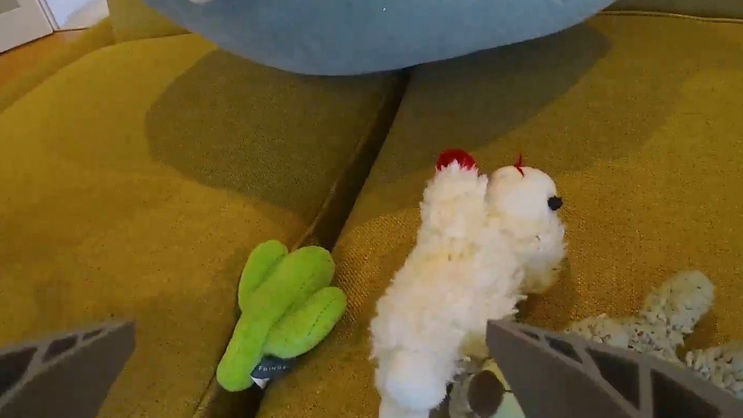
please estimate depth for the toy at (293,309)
The camera is separated from the toy at (293,309) by 12.3 in.
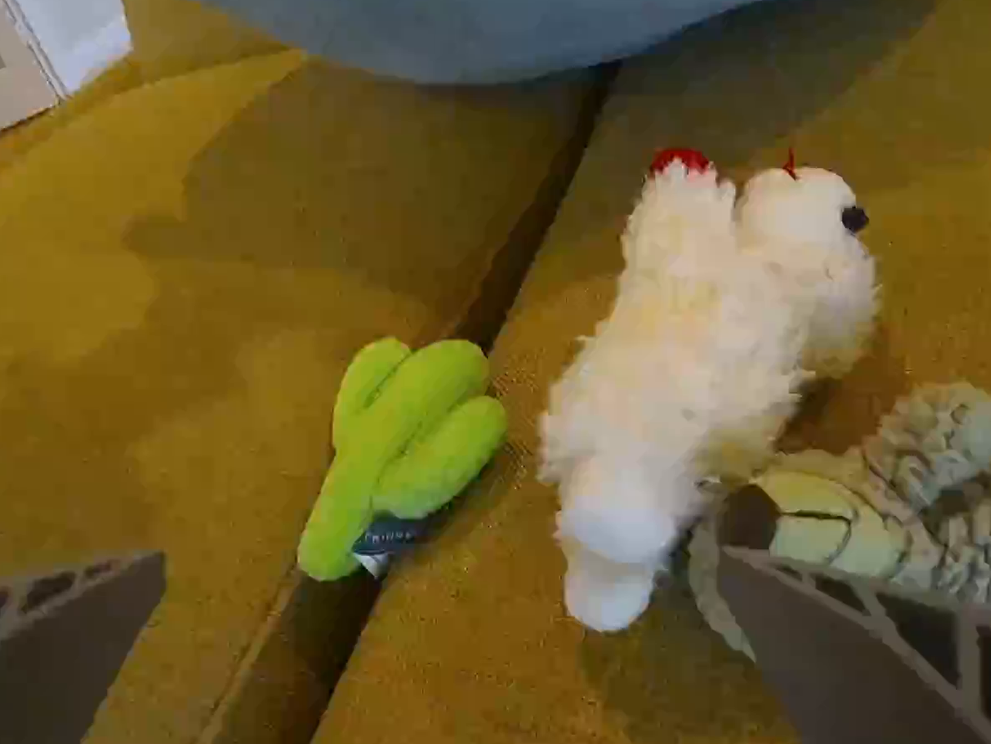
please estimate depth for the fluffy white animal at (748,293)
The camera is separated from the fluffy white animal at (748,293) by 8.9 in.
